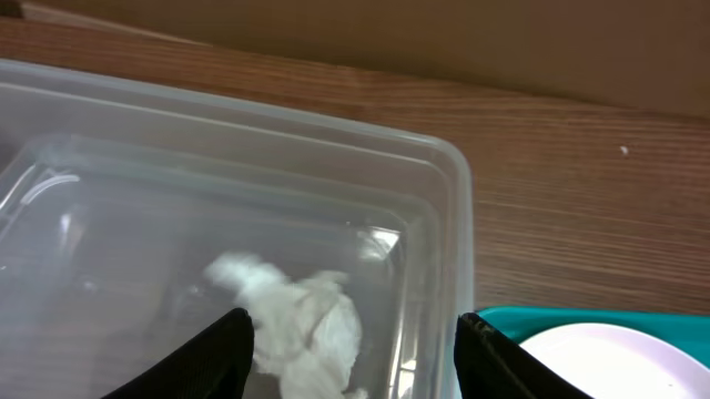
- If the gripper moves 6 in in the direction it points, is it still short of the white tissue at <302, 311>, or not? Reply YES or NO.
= NO
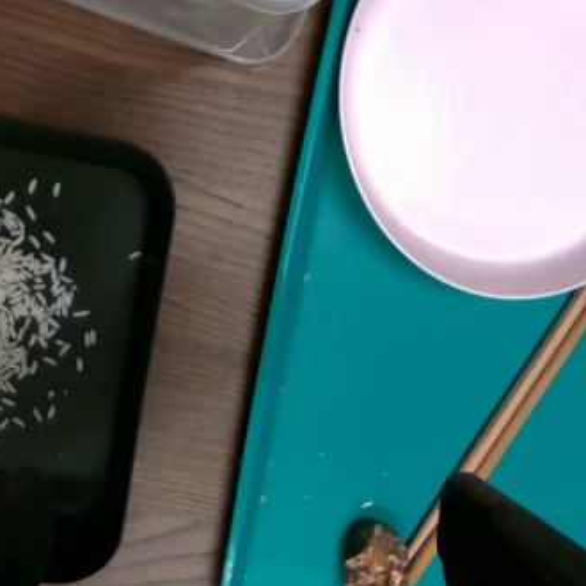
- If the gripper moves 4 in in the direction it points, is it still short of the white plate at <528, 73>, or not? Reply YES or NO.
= YES
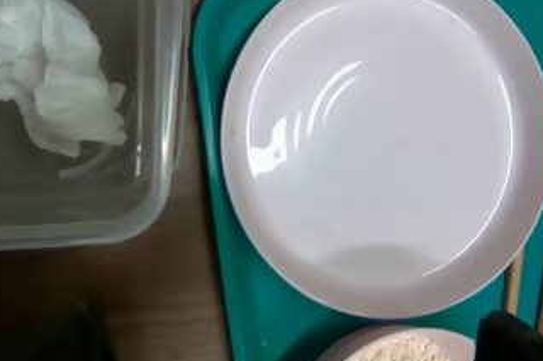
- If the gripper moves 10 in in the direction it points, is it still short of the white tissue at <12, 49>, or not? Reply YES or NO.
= NO
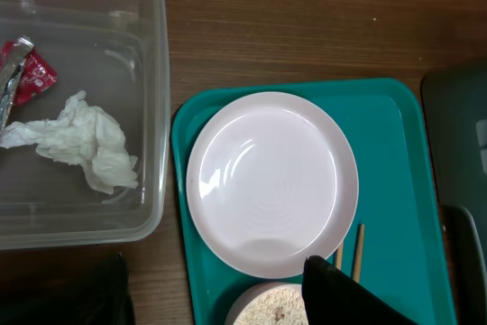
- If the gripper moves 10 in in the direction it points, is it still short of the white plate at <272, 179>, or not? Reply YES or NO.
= NO
